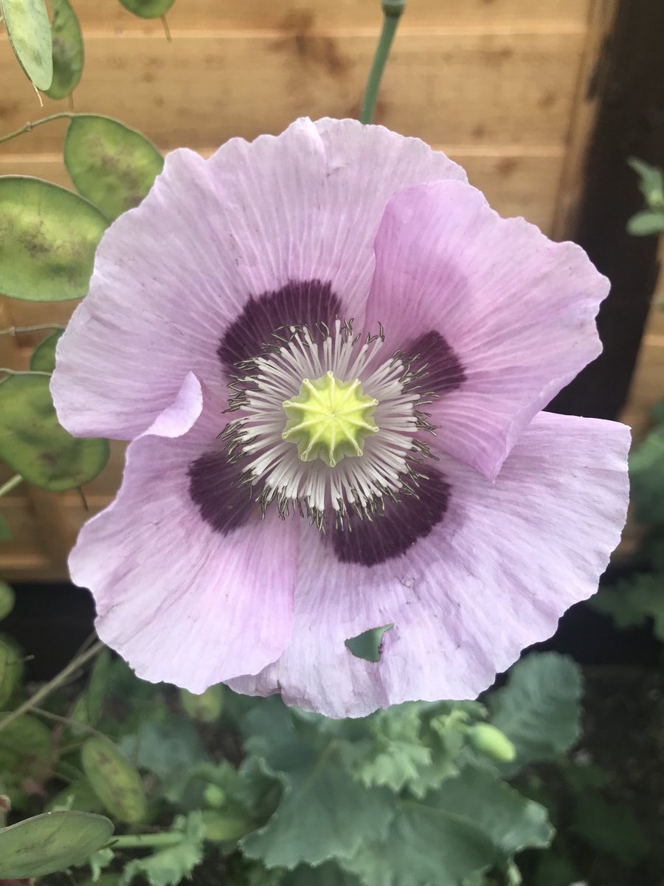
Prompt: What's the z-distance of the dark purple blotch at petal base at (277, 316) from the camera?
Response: 0.197 m

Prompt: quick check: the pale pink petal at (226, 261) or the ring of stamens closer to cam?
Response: the pale pink petal

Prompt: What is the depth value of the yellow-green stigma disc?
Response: 0.199 m

